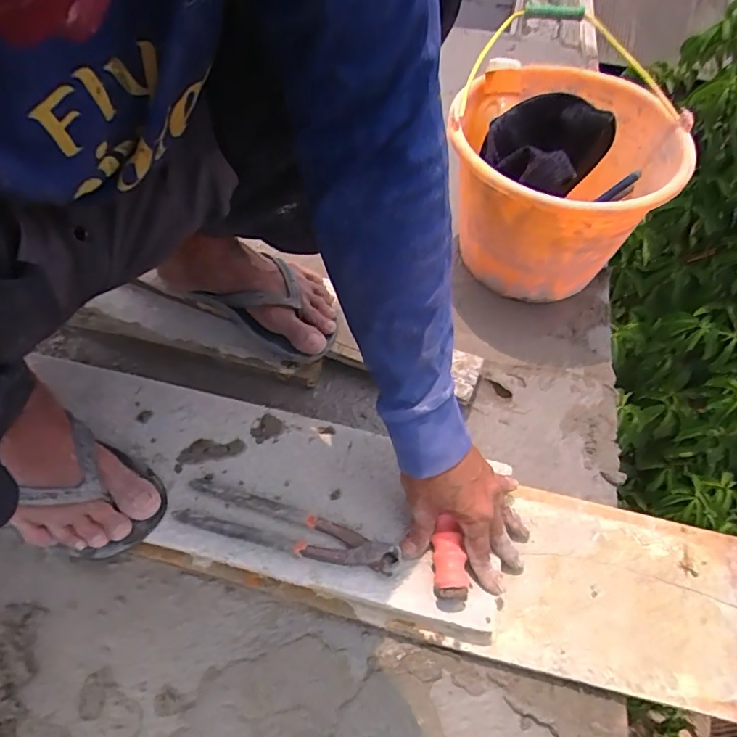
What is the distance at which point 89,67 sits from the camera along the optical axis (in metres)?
0.256

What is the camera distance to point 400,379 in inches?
16.43

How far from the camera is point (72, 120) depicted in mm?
265

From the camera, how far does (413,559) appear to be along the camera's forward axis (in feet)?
1.654

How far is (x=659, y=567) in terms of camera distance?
531 mm

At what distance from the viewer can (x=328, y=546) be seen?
0.509m

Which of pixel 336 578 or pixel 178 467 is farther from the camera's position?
pixel 178 467

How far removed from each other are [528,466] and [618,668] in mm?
212

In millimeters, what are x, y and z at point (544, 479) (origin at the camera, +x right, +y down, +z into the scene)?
(201, 126, 600)

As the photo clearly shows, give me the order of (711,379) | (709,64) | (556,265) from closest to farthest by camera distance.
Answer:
(556,265) < (709,64) < (711,379)

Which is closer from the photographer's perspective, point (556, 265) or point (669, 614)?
point (669, 614)

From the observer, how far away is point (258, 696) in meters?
0.475

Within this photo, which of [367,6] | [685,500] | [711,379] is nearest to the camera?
[367,6]

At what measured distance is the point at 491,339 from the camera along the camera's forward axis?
71.2cm

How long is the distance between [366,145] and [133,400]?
0.409 meters

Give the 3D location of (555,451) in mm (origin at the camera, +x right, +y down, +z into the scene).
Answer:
(223, 99, 628)

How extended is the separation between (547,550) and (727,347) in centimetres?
196.5

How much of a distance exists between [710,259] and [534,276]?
1964 millimetres

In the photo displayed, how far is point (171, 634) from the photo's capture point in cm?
49.6

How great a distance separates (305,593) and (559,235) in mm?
473

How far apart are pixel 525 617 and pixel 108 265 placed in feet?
1.703

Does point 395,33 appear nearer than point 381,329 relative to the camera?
Yes

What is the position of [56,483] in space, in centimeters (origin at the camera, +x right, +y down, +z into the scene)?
(-28.9, 10.7, 48.6)
